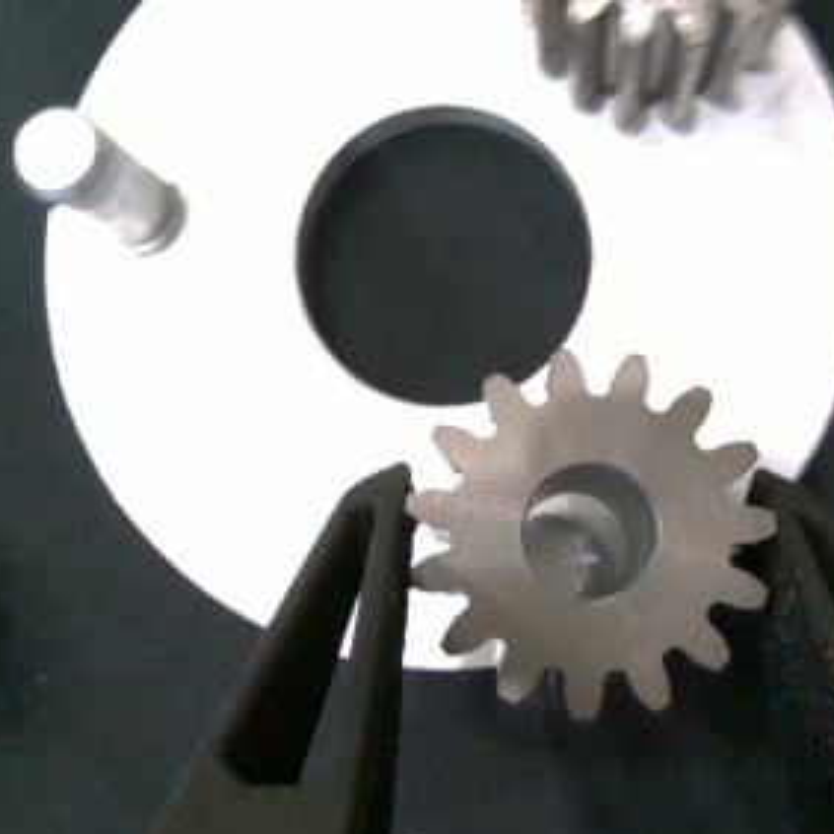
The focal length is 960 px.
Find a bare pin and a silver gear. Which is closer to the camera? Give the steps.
Bare pin: at (99, 178), depth ≈ 13.9 cm
Silver gear: at (590, 572), depth ≈ 11.1 cm
Compare the depths: 11.1 < 13.9
Closer: silver gear
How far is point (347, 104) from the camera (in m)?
0.160
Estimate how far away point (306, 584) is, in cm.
9.6
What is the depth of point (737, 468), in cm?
10.5
